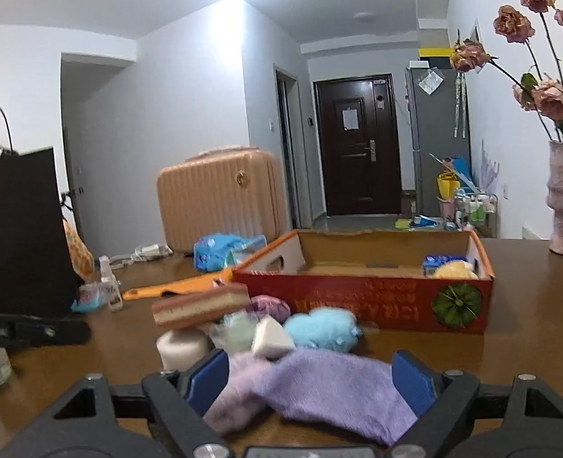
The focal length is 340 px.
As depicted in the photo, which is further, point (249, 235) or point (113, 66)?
point (113, 66)

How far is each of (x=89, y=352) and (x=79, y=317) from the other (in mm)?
175

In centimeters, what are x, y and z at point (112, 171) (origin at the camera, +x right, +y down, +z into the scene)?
(-206.5, -75.8, 370.6)

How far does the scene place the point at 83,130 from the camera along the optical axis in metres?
3.790

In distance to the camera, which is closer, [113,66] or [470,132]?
[470,132]

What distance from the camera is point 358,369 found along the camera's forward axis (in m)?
0.255

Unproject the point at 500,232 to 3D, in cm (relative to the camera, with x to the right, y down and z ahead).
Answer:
(135.9, -2.2, 177.9)

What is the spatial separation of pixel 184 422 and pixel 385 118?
5.022 meters

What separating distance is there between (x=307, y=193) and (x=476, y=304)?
162.65 inches

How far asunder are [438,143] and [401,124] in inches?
71.42

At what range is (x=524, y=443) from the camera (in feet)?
0.140

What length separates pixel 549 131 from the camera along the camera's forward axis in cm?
97.3

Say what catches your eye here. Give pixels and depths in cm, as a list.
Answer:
- purple fuzzy cloth [333, 390]: 23.1 cm
- red box [365, 303]: 37.6 cm

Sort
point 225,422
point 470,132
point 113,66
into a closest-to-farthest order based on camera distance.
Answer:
point 225,422 < point 470,132 < point 113,66

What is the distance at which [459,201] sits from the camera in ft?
6.760

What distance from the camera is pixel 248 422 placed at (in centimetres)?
24.7

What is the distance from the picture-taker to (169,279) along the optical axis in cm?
68.3

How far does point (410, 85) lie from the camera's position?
2.819 meters
